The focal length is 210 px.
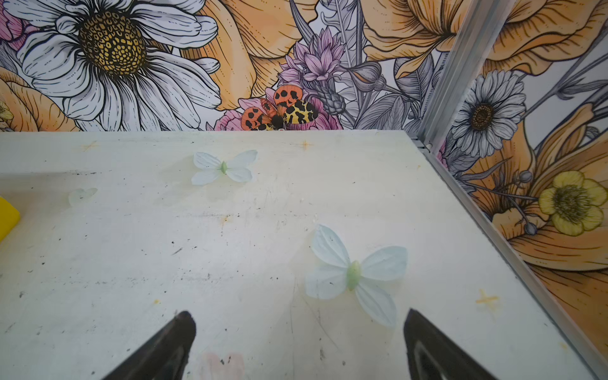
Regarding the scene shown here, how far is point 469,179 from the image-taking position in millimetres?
361

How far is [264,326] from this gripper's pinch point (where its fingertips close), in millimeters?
100

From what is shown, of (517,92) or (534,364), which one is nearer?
(534,364)

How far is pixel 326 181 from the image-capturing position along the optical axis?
0.301m

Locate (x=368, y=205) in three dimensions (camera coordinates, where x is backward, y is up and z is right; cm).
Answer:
(-26.9, -1.0, 8.8)

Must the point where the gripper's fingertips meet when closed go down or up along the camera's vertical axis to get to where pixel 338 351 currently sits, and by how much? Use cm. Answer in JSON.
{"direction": "down", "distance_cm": 6.1}

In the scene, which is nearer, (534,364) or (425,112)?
(534,364)

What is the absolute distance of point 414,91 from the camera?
1.284 feet

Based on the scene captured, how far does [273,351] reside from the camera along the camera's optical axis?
0.540ft

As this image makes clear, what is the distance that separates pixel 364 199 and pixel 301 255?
11.2 centimetres

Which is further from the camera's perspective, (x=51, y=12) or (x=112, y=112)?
(x=112, y=112)

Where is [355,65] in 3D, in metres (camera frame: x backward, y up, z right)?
(-0.362, 0.210, 0.096)

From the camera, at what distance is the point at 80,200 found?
277 mm

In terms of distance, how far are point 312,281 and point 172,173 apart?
25.2 centimetres

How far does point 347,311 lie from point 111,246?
0.827 ft

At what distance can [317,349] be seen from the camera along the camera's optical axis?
16.5 cm

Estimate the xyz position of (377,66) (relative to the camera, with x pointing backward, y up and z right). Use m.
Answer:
(-0.363, 0.210, 0.135)

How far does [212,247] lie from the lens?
0.228 m

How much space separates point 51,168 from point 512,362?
0.583 m

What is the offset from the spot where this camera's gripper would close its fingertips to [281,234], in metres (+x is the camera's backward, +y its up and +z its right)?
(-0.145, 0.011, -0.019)

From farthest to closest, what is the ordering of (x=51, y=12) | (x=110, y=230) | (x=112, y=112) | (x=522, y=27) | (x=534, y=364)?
(x=112, y=112) > (x=51, y=12) > (x=522, y=27) > (x=110, y=230) > (x=534, y=364)

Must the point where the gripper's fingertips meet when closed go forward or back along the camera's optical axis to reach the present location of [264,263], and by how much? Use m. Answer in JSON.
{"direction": "forward", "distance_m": 0.121}

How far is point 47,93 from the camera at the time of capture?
378 millimetres

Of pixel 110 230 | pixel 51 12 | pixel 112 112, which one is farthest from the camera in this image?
pixel 112 112

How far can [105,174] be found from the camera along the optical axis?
0.313 metres

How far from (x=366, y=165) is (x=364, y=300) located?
0.195 metres

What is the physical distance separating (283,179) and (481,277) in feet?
0.796
